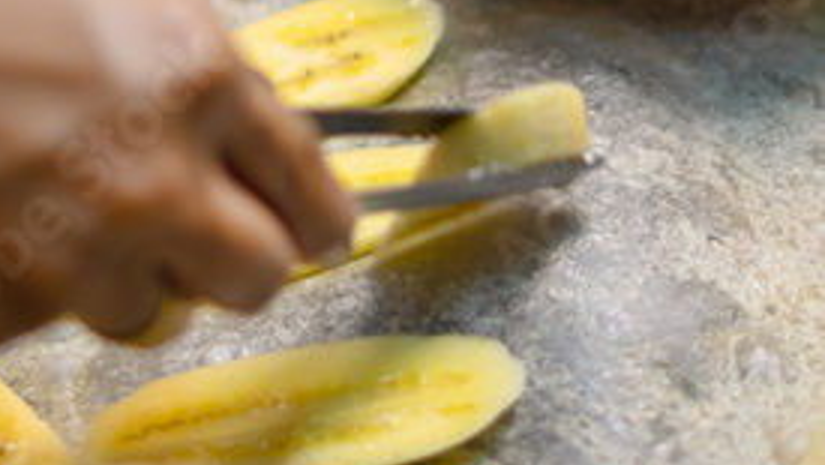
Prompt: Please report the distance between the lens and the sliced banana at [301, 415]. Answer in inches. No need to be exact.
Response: It's roughly 19 inches from the lens.

